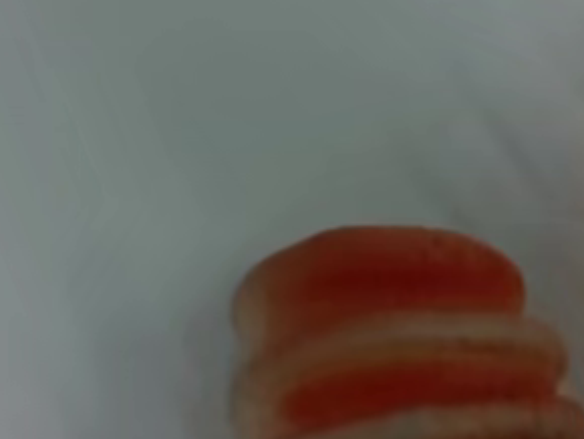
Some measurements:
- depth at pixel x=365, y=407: 198 mm.
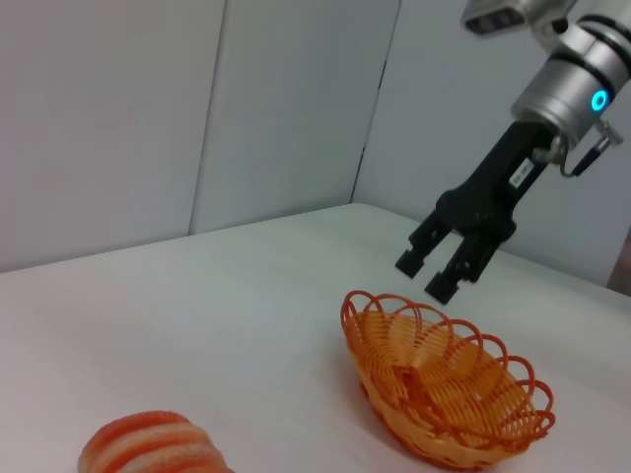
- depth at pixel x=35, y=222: 475 mm.
